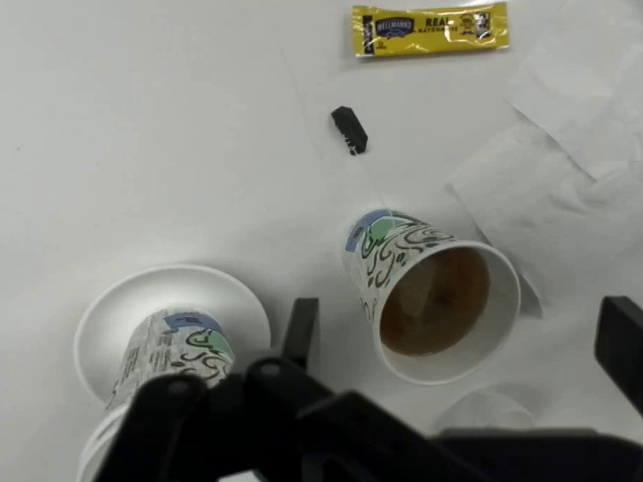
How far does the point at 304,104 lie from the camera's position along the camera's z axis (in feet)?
1.087

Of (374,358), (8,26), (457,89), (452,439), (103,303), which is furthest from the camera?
(374,358)

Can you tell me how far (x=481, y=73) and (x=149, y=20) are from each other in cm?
21.3

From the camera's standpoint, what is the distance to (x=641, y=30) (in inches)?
14.60

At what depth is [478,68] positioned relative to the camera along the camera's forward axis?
1.155 feet

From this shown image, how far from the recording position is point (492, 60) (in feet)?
1.156

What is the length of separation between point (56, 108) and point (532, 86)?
30.7cm

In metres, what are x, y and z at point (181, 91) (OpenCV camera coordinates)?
(-0.081, -0.087, 0.312)

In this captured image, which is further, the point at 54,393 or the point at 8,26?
the point at 54,393

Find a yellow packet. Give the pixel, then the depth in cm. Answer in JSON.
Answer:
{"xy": [431, 30], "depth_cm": 33.0}

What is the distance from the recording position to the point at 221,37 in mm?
307

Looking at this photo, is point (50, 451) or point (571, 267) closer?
point (50, 451)

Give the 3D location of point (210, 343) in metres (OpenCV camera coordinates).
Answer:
(-0.063, 0.059, 0.305)

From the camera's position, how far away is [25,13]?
281 millimetres

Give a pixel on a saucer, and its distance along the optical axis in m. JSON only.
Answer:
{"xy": [169, 281], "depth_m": 0.333}

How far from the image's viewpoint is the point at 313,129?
33.8cm

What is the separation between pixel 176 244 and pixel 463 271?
0.183 m

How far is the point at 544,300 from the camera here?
0.443 meters

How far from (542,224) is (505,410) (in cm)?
18.5
